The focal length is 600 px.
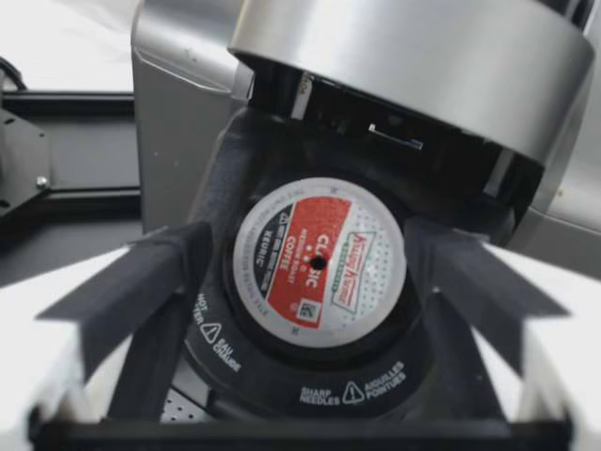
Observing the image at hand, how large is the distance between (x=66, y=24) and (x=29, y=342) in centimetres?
81.6

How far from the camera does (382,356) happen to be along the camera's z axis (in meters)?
0.171

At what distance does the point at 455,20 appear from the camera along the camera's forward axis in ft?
0.435

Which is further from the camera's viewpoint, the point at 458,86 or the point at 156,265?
the point at 458,86

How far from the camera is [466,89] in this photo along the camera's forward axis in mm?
136

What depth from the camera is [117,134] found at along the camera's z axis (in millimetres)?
633

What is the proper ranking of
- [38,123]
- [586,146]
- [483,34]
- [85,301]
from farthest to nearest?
1. [38,123]
2. [586,146]
3. [483,34]
4. [85,301]

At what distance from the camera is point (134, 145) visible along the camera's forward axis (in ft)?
2.056

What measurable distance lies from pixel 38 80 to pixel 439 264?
687 mm

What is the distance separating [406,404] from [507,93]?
0.090 m

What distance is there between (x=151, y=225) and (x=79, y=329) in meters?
0.253

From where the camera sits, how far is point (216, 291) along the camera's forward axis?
0.571ft

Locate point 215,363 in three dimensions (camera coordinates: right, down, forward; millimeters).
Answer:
(-24, 38, 175)

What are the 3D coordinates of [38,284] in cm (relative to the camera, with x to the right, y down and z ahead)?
(-3.5, 0.7, 8.1)

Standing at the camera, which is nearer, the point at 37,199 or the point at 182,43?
the point at 182,43

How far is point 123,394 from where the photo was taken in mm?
93

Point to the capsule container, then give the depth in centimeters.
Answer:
(273, 381), 17.2 centimeters

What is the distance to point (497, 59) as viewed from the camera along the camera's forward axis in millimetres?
136
